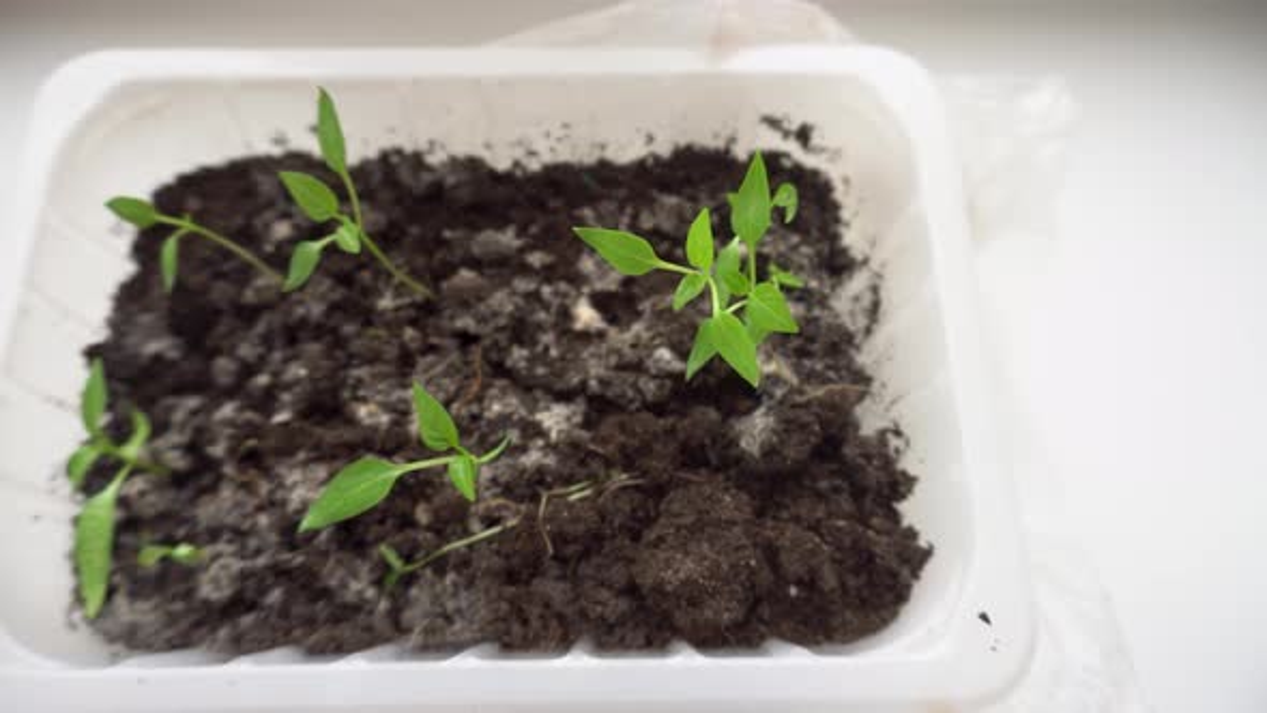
Relative to the camera, the small green leaf seen at (95,544) sits at a depth of 16.3 cm.
Relative to the camera, the green seedling seen at (490,533) sits at a depth of 16.3 cm.
Relative to the camera, the surface at (1046,316) sits at a depth of 20.3 cm.
